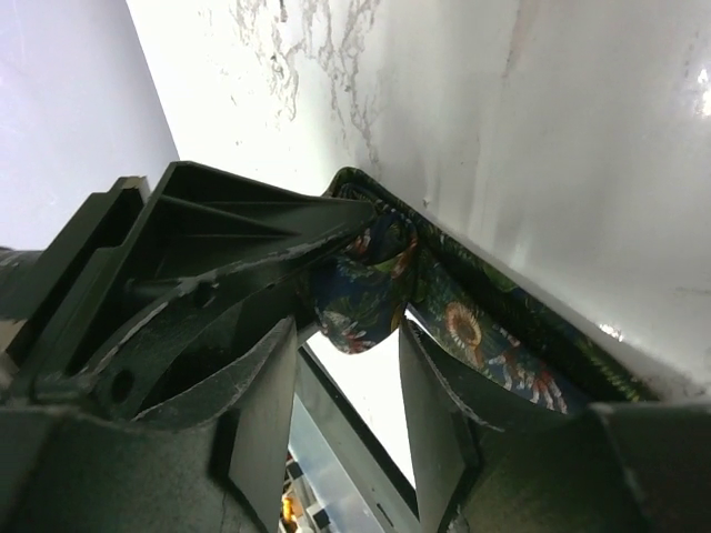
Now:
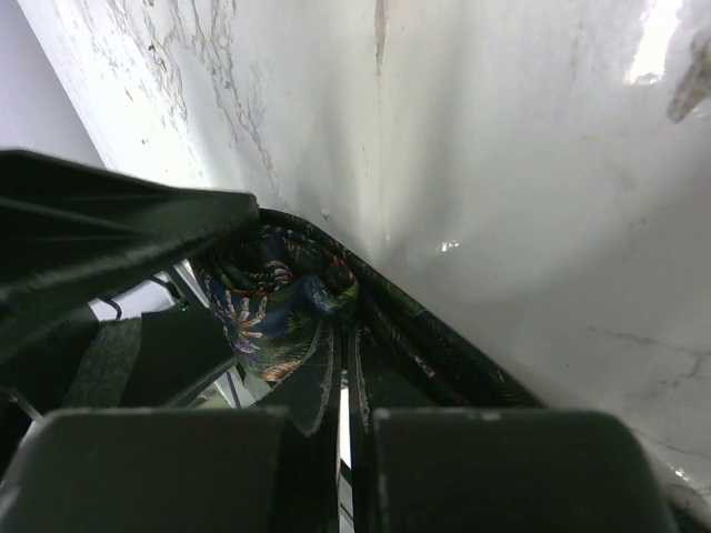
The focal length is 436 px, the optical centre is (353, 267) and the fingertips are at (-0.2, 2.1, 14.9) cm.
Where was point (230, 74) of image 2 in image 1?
[352, 79]
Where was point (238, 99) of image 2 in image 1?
[355, 100]
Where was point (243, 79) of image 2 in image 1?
[366, 83]
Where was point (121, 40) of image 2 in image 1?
[240, 52]
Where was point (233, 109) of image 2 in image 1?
[348, 109]
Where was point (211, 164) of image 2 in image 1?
[311, 161]
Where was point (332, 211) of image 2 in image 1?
[435, 198]
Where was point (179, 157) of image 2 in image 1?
[275, 155]
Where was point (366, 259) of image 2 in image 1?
[464, 242]
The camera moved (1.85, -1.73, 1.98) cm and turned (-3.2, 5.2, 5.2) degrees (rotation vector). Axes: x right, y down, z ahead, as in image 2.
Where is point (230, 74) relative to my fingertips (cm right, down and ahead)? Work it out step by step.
In image 1: (352, 79)
Lens distortion: small
Corrected for the turn = (352, 79) rotated by (3.2, -5.2, -5.2) degrees = (293, 51)
Shift in x = 293 − 230 = 63 px
Pixels from centre = 293 − 353 = -60 px
Depth = (focal length × move right − pixels from centre × move ahead) ÷ shift = (436 × 1.85 − (-60) × 1.98) ÷ 63 = (806.6 − (-118.8)) ÷ 63 = 925.4 ÷ 63 = 14.7 cm
Right of the camera = (x − centre x) × depth ÷ focal length = (230 − 353) × 14.7 ÷ 436 = -4.1 cm
Down from the camera = (y − centre y) × depth ÷ focal length = (74 − 267) × 14.7 ÷ 436 = -6.5 cm
Offset = (right, down, depth) − fingertips = (-4.1, -6.5, 14.7) − (-0.2, 2.1, 14.9) = (-3.9, -8.6, -0.2) cm
Would the fingertips close on that exact spot? no
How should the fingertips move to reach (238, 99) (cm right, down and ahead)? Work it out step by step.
In image 1: (355, 100)
Lens distortion: small
Corrected for the turn = (355, 100) rotated by (3.2, -5.2, -5.2) degrees = (298, 73)
Shift in x = 298 − 238 = 60 px
Pixels from centre = 298 − 353 = -55 px
Depth = (focal length × move right − pixels from centre × move ahead) ÷ shift = (436 × 1.85 − (-55) × 1.98) ÷ 60 = (806.6 − (-108.9)) ÷ 60 = 915.5 ÷ 60 = 15.3 cm
Right of the camera = (x − centre x) × depth ÷ focal length = (238 − 353) × 15.3 ÷ 436 = -4.0 cm
Down from the camera = (y − centre y) × depth ÷ focal length = (99 − 267) × 15.3 ÷ 436 = -5.9 cm
Offset = (right, down, depth) − fingertips = (-4.0, -5.9, 15.3) − (-0.2, 2.1, 14.9) = (-3.8, -8.0, 0.4) cm
Would the fingertips close on that exact spot? no
